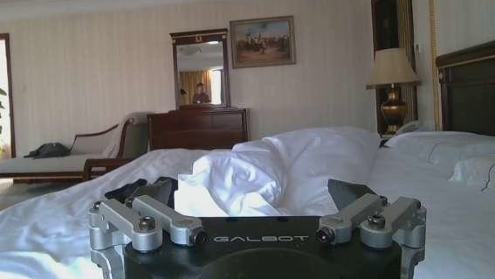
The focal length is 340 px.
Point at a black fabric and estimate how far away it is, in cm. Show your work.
Location: (51, 149)
Opposite edges: (29, 151), (68, 148)
Size in the image = √((68 - 29)² + (151 - 148)²) = 39 px
Real size ≈ 48.7 cm
Depth = focal length · real size / size in the image = 340 · 48.7 / 39 = 424.6 cm
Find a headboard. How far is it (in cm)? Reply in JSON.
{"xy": [473, 74], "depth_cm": 202.5}
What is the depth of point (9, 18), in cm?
469.1
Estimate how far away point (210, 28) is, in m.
4.371
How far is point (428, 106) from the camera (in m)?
2.732
